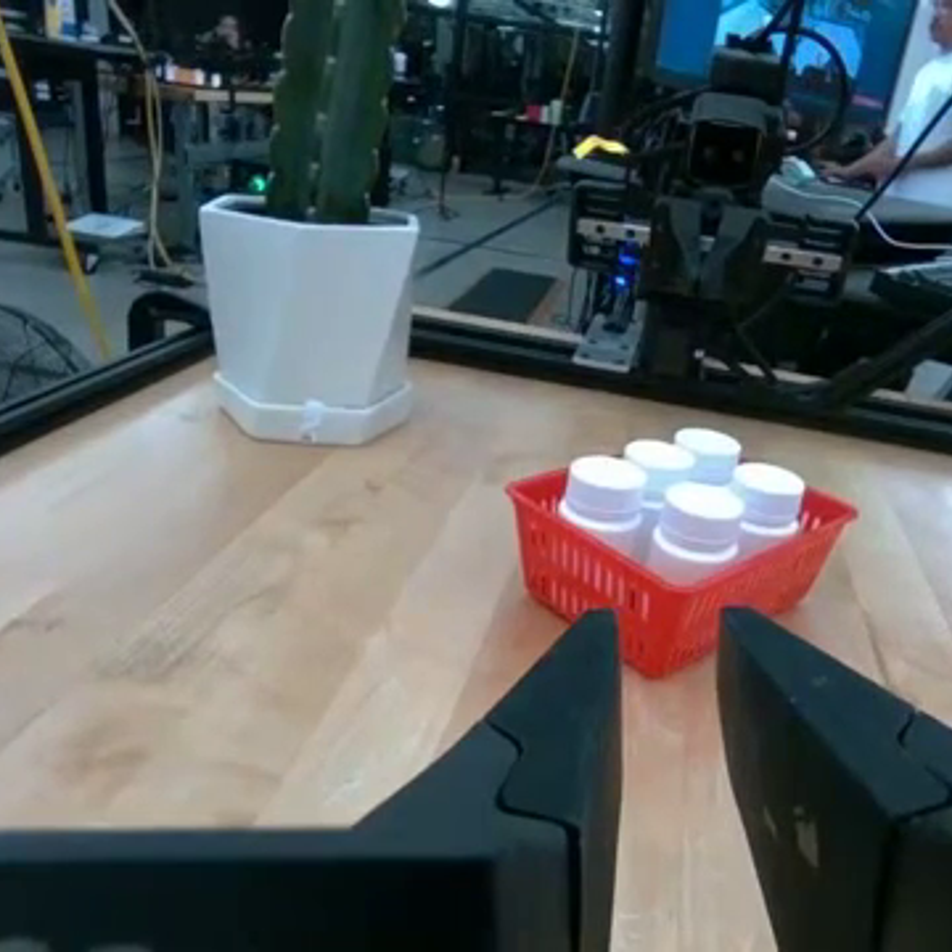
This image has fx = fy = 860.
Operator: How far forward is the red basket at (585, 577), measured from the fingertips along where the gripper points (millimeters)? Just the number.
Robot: 251
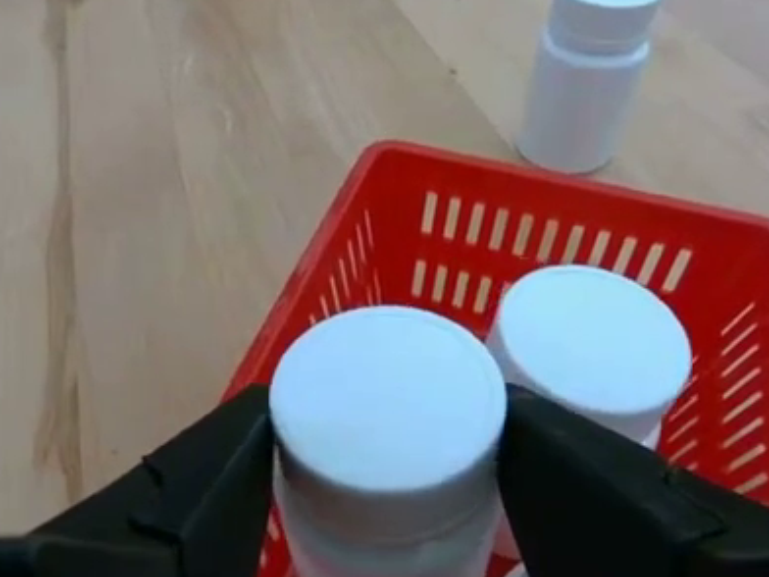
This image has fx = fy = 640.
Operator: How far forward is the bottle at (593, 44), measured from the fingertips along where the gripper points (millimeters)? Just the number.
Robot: 146
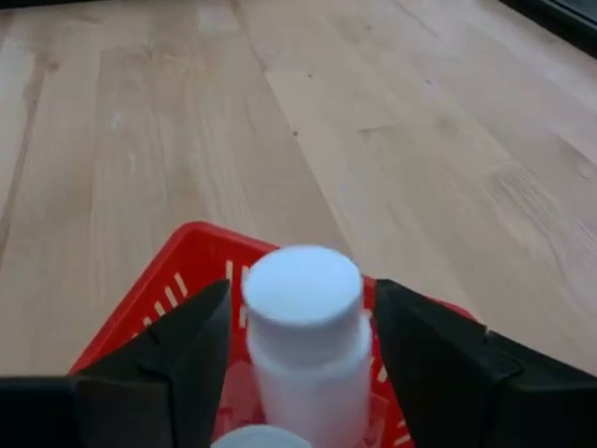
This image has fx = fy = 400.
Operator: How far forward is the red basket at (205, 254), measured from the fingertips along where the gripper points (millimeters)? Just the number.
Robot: 53
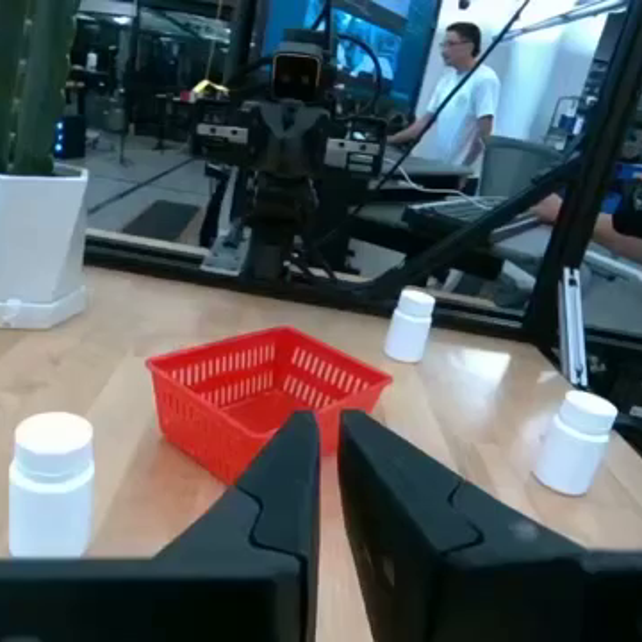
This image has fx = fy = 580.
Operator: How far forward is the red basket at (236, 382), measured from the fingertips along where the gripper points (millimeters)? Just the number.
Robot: 328
